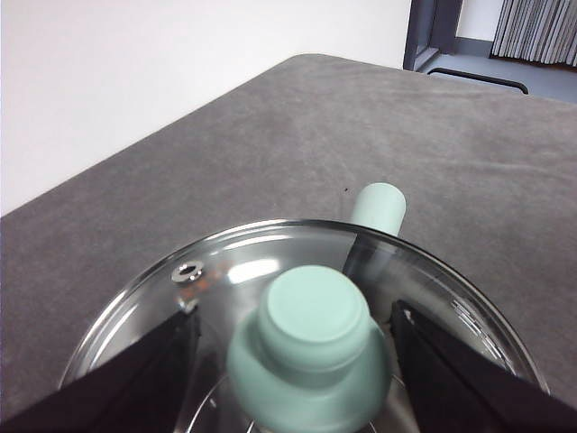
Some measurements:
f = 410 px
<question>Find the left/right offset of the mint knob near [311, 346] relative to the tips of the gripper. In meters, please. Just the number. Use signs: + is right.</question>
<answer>0.003</answer>
